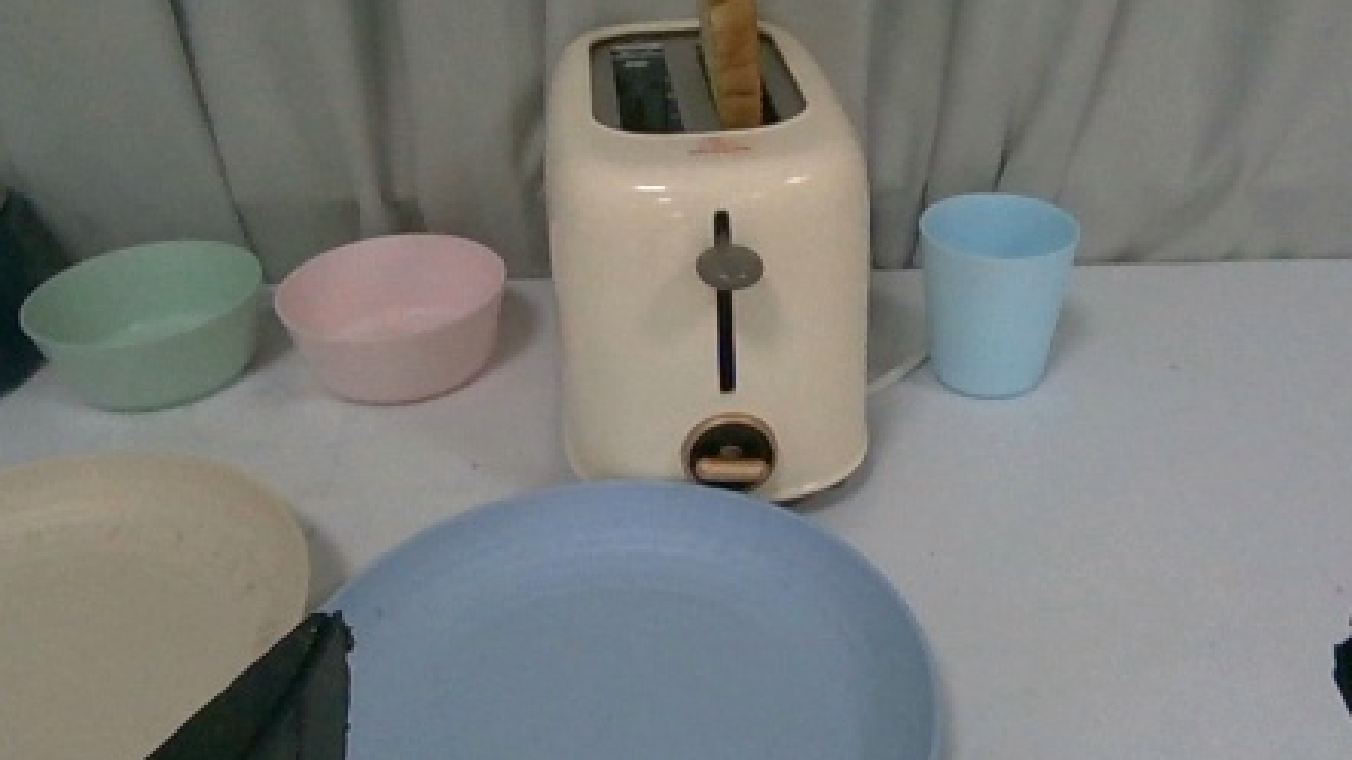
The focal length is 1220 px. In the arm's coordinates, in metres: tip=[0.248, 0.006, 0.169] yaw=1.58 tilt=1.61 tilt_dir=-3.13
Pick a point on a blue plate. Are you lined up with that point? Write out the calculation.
Blue plate: pixel (602, 734)
Going straight down, the gripper lands: below the picture
Offset right in the picture ≈ -0.050 m
Offset up in the picture ≈ 0.233 m
Picture right, in the arm's axes = (cos(yaw), sin(yaw)) = (cos(1.58), sin(1.58)) = (-0.009, 1.000)
Picture up, in the arm's axes = (-sin(yaw), cos(yaw)) = (-1.000, -0.009)
Move = offset right · picture right + offset up · picture up = -0.050 · (-0.009, 1.000) + 0.233 · (-1.000, -0.009) = (-0.233, -0.052) m
Goal = tip + move = (0.248, 0.006) + (-0.233, -0.052) = (0.015, -0.046) m
Length of the move = √((-0.233)² + (-0.052)²) = 0.239 m
Lined up (within 0.02 m)? 0.239 ≥ 0.02, so no
